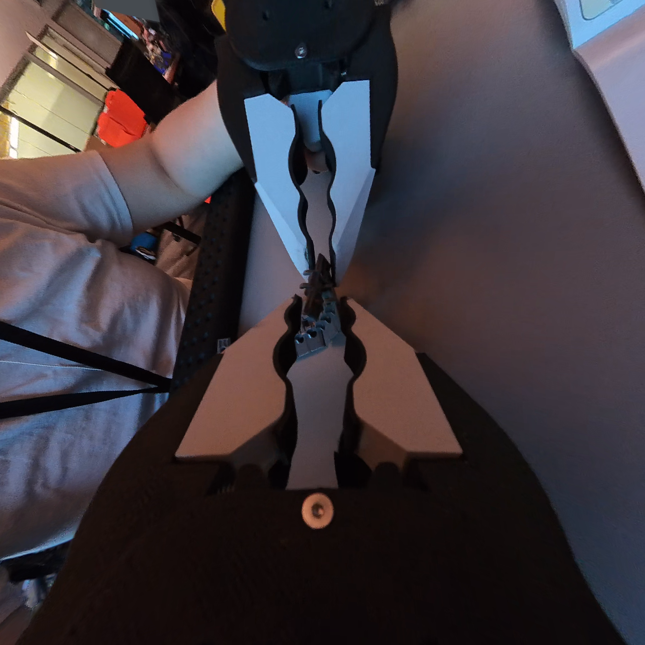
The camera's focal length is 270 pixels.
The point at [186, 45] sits 2.27 metres from the camera.
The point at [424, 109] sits 0.18 metres from the camera.
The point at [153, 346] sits 0.33 metres from the camera.
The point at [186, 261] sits 2.75 metres from the camera.
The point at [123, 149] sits 0.34 metres from the camera.
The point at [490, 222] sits 0.13 metres from the camera.
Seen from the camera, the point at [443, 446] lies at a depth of 0.07 metres.
